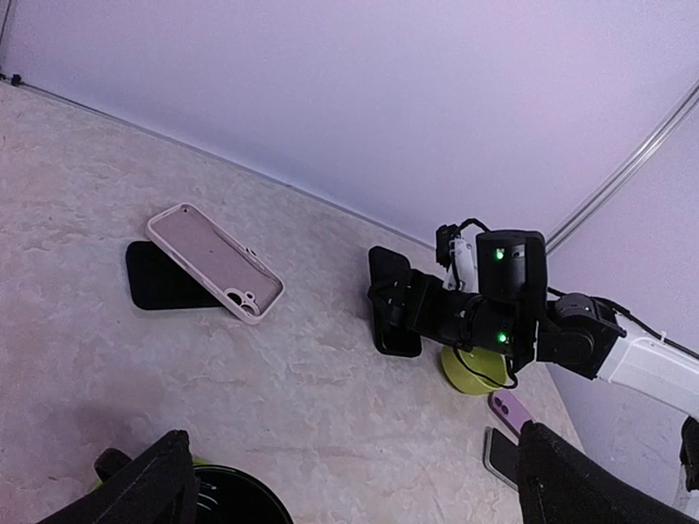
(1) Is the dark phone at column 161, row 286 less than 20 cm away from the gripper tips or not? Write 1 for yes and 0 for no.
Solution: 0
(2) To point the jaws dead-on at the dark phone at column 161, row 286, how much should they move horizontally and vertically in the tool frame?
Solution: 17.7 cm to the left / 7.8 cm down
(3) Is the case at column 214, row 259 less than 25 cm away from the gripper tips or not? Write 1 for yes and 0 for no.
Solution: 0
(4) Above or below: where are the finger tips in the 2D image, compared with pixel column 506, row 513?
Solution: above
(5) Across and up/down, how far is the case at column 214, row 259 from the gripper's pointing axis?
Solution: 14.0 cm to the left / 7.7 cm down
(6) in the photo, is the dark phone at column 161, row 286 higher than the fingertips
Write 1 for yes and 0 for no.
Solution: 1
